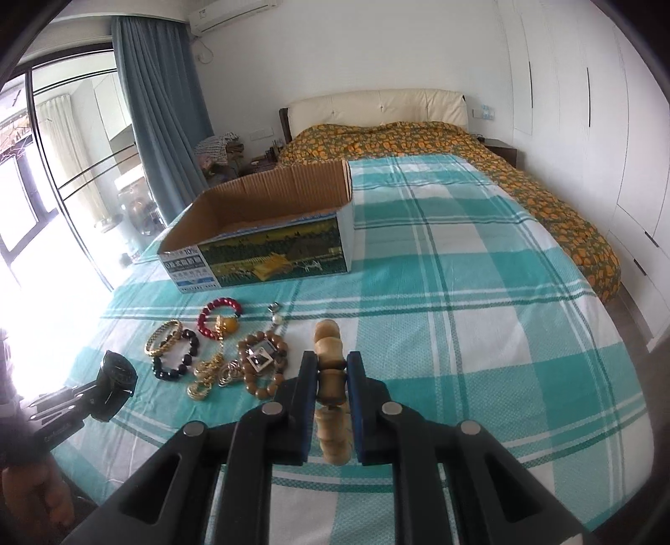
Input: Say which is nearer to the lens: the bed at (481, 293) or the point at (494, 120).
Output: the bed at (481, 293)
Input: Which is further into the scene, the point at (368, 398) or the point at (288, 509)?
Output: the point at (288, 509)
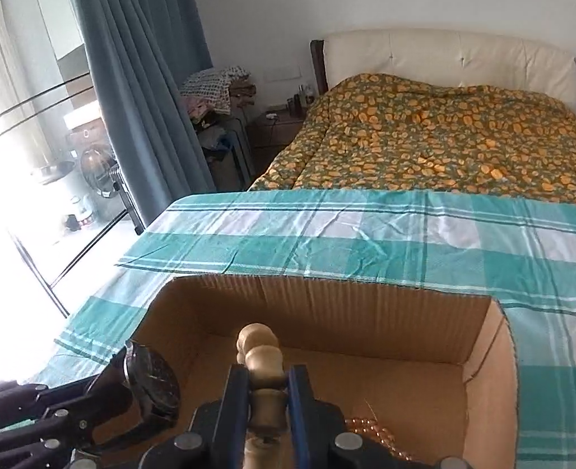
Input: Say which is nearer to the lens: the point at (151, 277) or the point at (308, 444).
Output: the point at (308, 444)
Input: Which is further into the scene, the point at (399, 35) or the point at (25, 95)?
Output: the point at (25, 95)
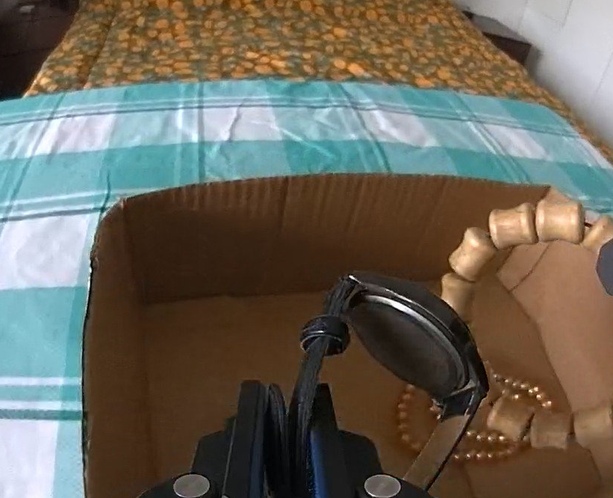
Input: Say which is nearer to the lens: the orange-patterned cover at (285, 16) or the open cardboard box at (210, 232).
Output: the open cardboard box
Input: Which is further into the scene, the wristwatch at (408, 342) or the point at (101, 381)?
Output: the point at (101, 381)
